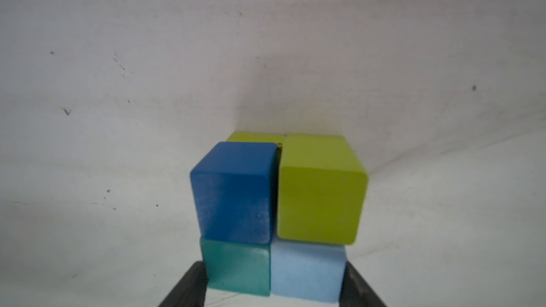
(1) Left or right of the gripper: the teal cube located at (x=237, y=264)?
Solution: left
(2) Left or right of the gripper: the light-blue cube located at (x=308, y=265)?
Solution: right
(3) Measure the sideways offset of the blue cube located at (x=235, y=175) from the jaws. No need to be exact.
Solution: left by 1 cm
